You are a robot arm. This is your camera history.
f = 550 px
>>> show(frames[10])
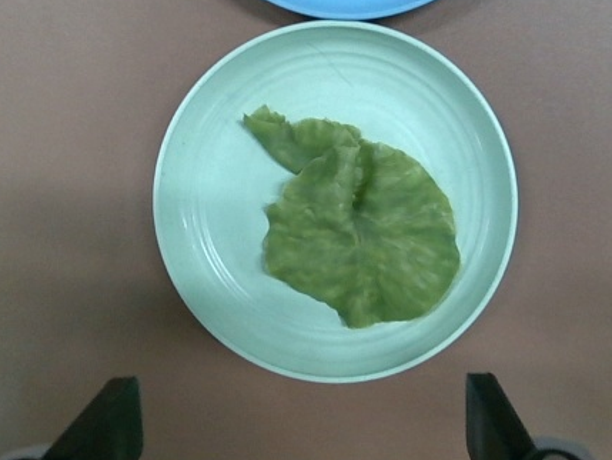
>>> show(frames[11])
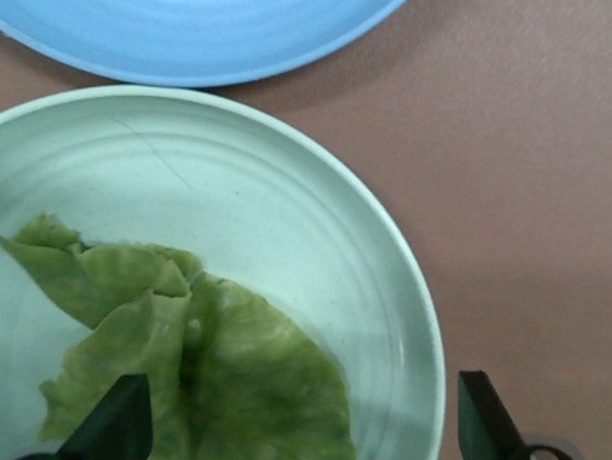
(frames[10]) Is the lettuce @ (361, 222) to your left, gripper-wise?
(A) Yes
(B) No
(B)

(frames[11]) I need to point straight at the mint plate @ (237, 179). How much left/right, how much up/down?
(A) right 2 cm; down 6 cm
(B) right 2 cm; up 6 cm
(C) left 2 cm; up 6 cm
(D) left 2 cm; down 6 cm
(C)

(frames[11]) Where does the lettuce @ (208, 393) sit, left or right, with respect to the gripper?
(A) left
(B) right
(A)

